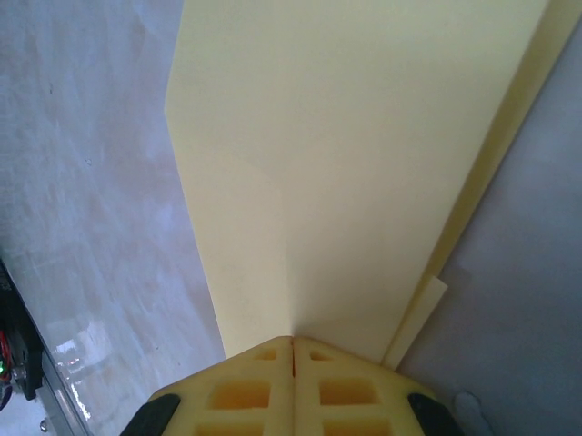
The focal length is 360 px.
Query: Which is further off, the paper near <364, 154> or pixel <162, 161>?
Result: Pixel <162, 161>.
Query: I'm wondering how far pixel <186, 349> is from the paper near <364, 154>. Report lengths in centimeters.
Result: About 10.1 centimeters.
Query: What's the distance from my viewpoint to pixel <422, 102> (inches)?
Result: About 2.6 inches.
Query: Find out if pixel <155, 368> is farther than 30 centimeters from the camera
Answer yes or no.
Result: No.
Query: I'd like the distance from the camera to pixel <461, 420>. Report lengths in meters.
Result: About 0.068 meters.
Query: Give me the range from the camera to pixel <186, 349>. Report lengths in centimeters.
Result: About 13.3 centimeters.
